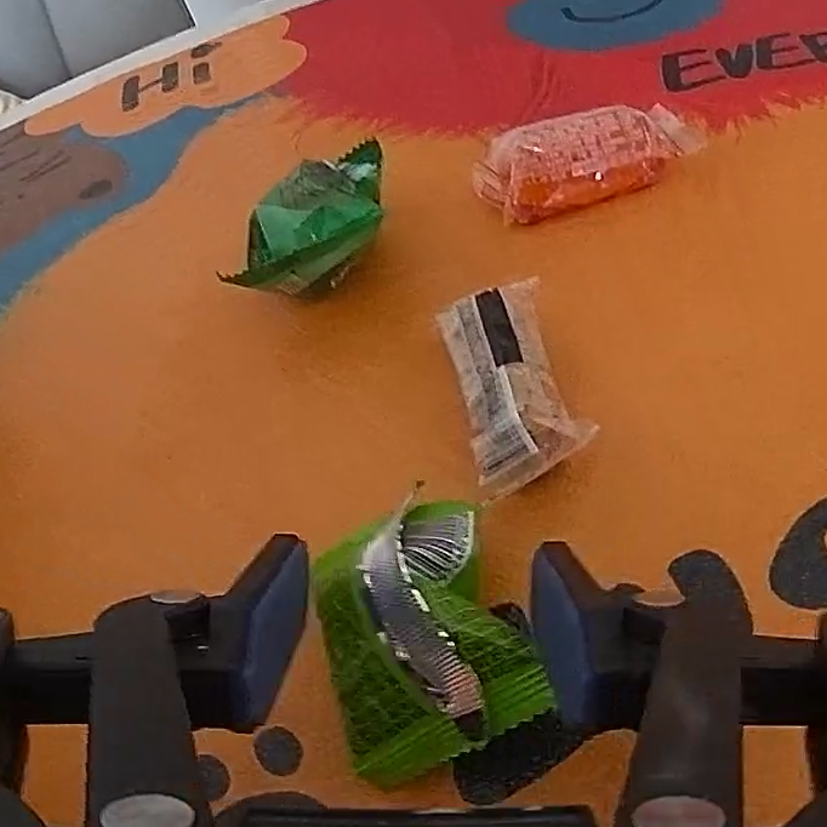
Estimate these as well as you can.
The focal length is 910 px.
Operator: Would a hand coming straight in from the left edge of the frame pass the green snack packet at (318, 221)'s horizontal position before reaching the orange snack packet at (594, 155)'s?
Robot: yes
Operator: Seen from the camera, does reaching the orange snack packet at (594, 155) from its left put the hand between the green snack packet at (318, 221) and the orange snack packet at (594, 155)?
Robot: yes
